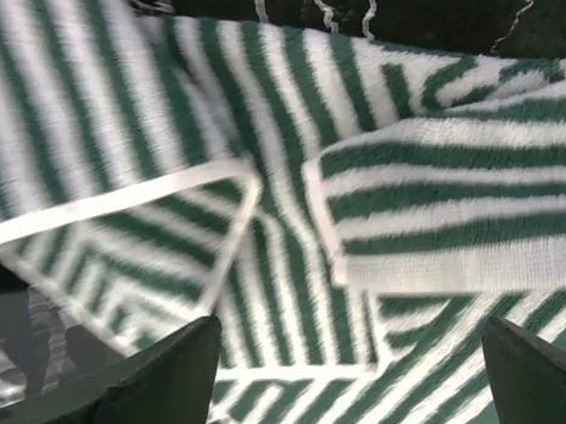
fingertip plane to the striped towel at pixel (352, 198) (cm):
4
